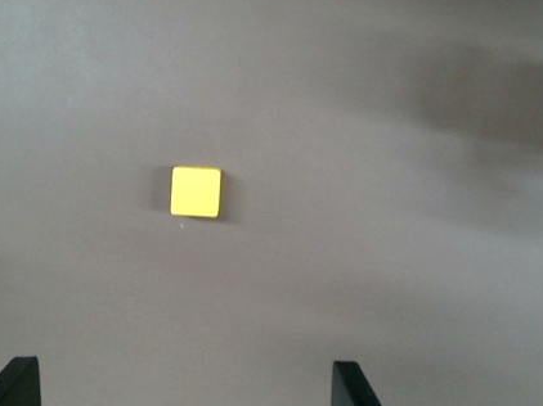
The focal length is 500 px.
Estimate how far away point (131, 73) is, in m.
0.556
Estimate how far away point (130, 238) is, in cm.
57.3
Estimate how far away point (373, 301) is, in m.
0.574
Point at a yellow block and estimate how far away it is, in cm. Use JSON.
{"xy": [196, 184], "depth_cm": 51.9}
